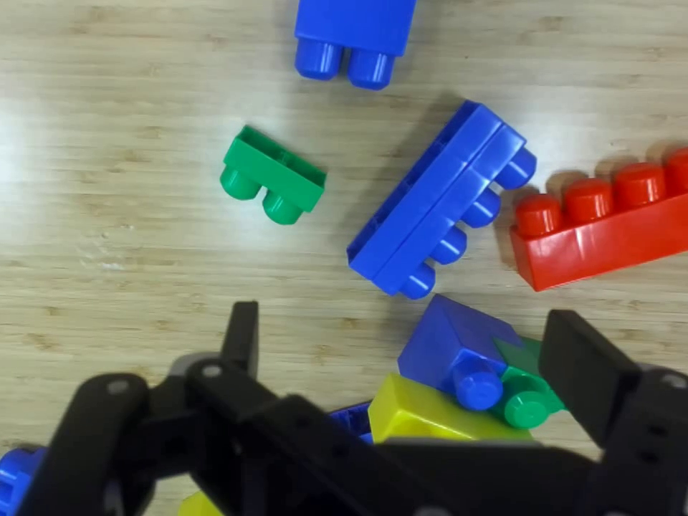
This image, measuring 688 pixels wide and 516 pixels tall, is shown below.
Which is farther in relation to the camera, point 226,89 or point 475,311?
point 475,311

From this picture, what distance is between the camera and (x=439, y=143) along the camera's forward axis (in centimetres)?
32.9

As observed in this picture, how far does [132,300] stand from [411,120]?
9.32 inches

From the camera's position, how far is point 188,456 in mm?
112

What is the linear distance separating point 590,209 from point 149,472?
30.9 cm

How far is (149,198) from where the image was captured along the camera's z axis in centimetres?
35.4

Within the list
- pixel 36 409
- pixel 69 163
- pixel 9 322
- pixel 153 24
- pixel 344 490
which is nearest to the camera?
pixel 344 490

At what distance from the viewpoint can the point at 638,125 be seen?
1.154 ft

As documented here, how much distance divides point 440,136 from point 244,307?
0.23 m

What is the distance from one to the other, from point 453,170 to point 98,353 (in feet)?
0.97

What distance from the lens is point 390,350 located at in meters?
0.41

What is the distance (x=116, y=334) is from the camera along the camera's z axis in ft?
1.29

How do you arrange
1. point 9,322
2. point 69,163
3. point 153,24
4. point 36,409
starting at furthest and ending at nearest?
1. point 36,409
2. point 9,322
3. point 69,163
4. point 153,24

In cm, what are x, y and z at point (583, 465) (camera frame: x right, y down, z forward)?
(4.2, 3.6, 9.5)

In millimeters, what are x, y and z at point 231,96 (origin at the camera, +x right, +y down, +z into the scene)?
(-72, -103, 332)

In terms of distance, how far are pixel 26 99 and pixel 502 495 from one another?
14.19 inches

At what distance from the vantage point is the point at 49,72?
1.054ft

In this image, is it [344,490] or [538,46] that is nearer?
[344,490]

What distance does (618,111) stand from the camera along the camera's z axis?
1.142 ft

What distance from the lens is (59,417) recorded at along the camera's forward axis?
418 mm

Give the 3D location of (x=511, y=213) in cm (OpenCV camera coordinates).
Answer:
(11.4, -3.0, 37.0)

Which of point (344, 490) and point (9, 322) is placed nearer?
point (344, 490)

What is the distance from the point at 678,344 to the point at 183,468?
1.354 feet
